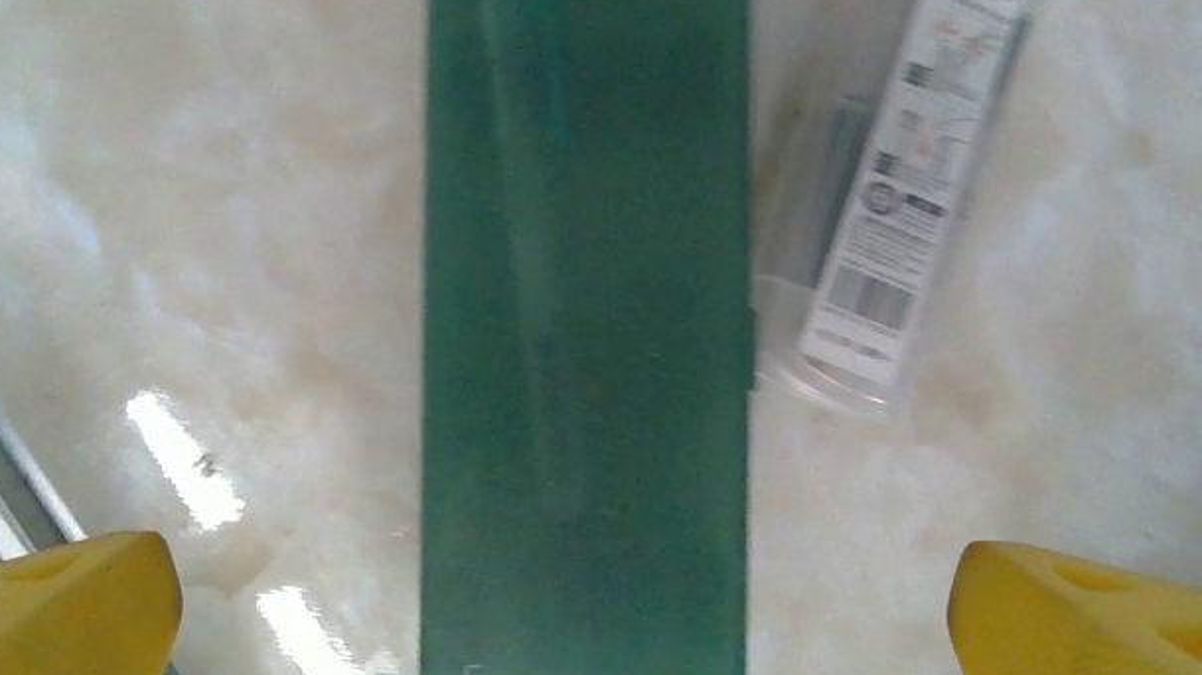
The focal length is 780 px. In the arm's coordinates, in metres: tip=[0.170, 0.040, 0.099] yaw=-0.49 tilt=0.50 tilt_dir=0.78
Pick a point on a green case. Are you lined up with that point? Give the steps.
Green case: pixel (587, 328)
Spot straight below the gripper: (511, 471)
Offset right in the image ≈ 0.015 m
Offset up in the image ≈ 0.029 m
Image right, in the arm's axes = (cos(yaw), sin(yaw)) = (cos(-0.49), sin(-0.49)) = (0.882, -0.471)
Image up, in the arm's axes = (-sin(yaw), cos(yaw)) = (0.471, 0.882)
Move = offset right · image right + offset up · image up = 0.015 · (0.882, -0.471) + 0.029 · (0.471, 0.882) = (0.027, 0.019) m
New position = tip + move = (0.170, 0.040) + (0.027, 0.019) = (0.197, 0.059) m
Distance to move = √(0.027² + 0.019²) = 0.033 m
Lined up (within 0.02 m)? 0.033 ≥ 0.02, so no
